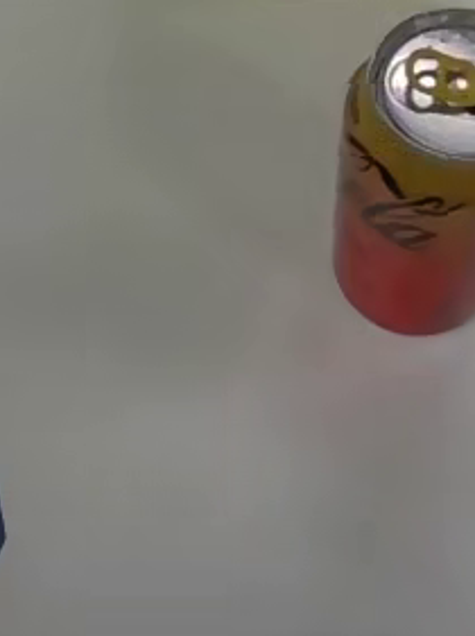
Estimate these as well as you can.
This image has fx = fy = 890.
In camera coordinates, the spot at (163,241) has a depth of 35.6 centimetres.
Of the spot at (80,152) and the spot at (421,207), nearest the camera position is the spot at (421,207).
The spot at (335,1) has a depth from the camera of 40.2 centimetres.
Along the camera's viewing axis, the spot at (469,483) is 31.0 centimetres out.
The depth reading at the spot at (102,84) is 39.1 centimetres.
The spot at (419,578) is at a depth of 29.8 centimetres.
